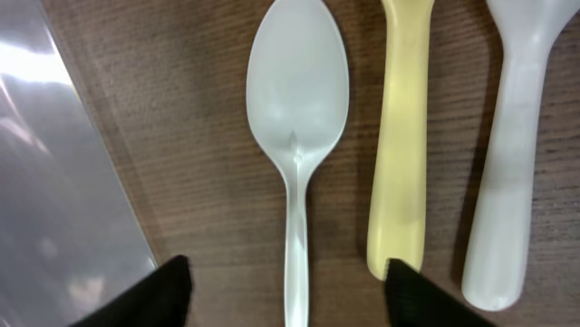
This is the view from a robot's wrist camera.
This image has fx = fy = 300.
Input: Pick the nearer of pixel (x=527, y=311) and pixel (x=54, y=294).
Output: Pixel (x=527, y=311)
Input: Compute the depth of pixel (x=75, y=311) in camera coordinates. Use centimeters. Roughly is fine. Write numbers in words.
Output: Seventeen centimetres
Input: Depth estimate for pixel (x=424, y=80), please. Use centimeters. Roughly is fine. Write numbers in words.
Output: Ten centimetres
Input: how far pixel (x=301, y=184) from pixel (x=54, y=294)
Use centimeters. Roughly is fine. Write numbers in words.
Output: Sixteen centimetres
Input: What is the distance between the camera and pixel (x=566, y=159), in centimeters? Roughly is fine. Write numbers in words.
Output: Ten centimetres
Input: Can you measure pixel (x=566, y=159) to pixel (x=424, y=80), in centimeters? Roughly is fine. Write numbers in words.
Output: Six centimetres
